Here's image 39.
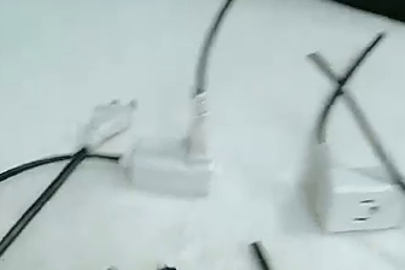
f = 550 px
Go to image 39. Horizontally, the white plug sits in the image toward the left.
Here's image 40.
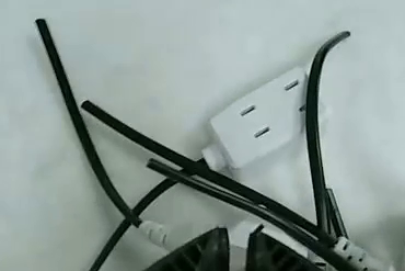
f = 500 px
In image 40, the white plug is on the right.
